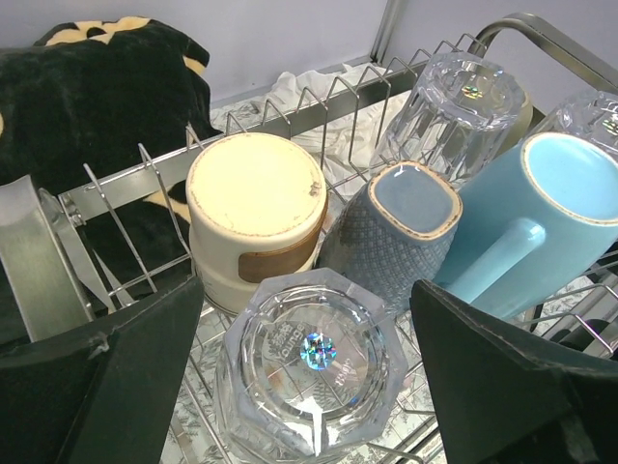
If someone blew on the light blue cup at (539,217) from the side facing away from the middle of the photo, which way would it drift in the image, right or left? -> left
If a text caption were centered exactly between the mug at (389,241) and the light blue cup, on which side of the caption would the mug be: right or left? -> left
